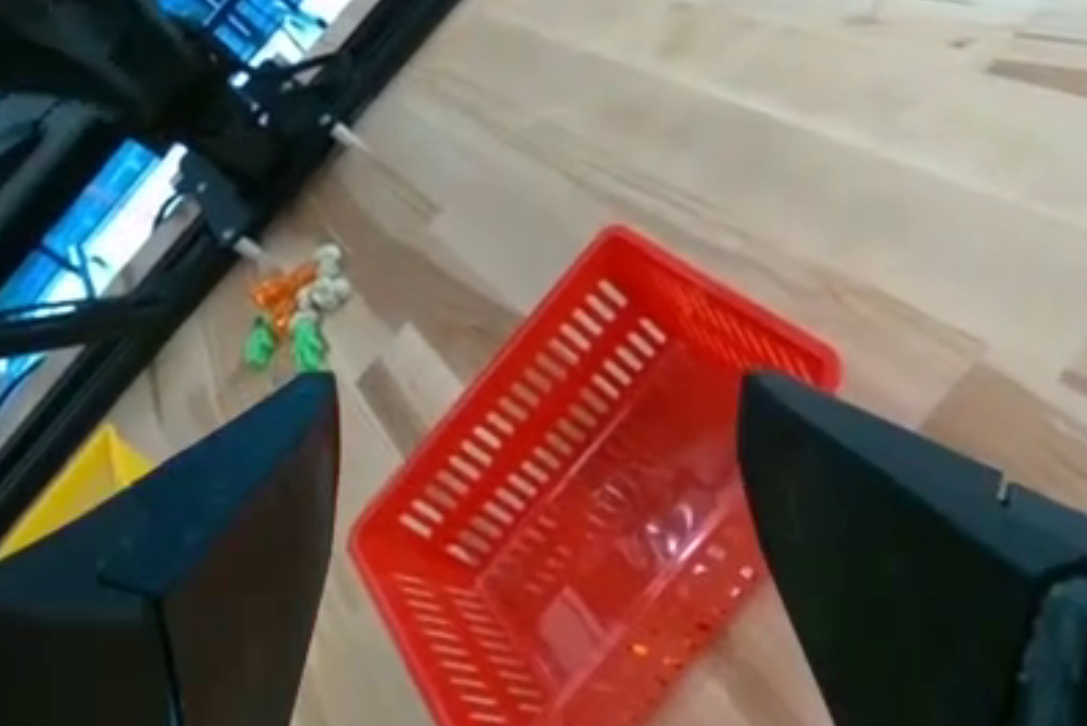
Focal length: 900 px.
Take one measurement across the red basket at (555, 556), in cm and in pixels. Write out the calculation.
True size ≈ 15.0 cm
Edges: (431, 702), (763, 310)
Apparent size = √((763 − 431)² + (702 − 310)²) = 514 px
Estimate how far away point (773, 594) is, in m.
0.27
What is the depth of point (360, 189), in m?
0.60
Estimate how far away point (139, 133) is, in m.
0.61
